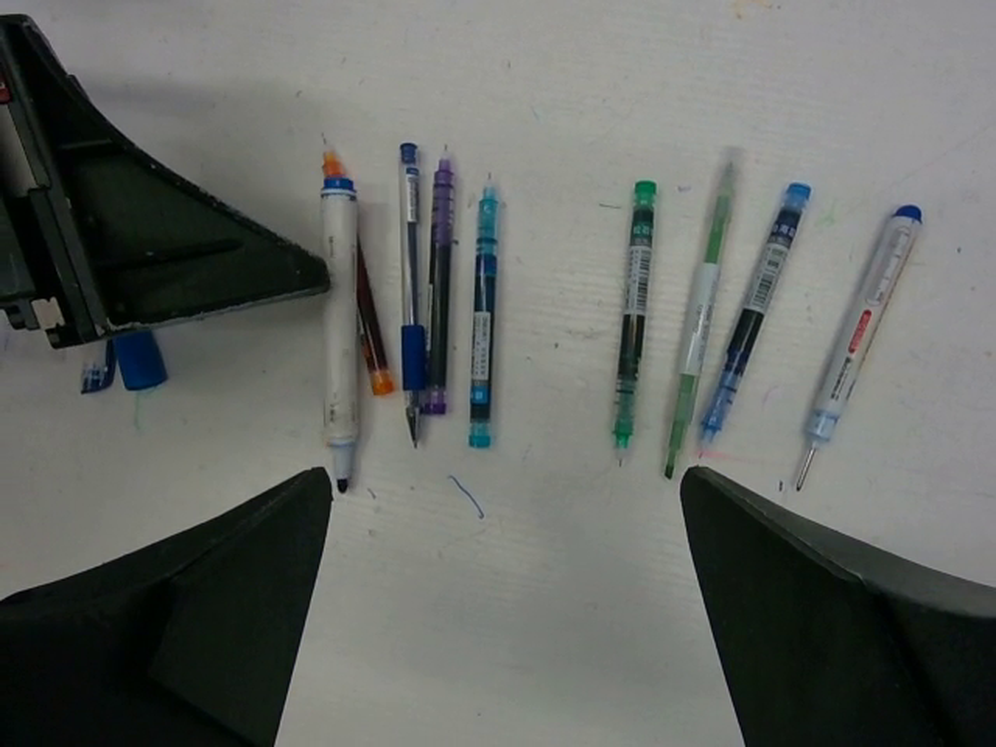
the blue pen at (772, 260) horizontal side vs hand: right
nearest to gripper (the purple pen at (438, 350) | the blue cap at (908, 210)): the purple pen
the blue pen at (772, 260) depth: 0.26m
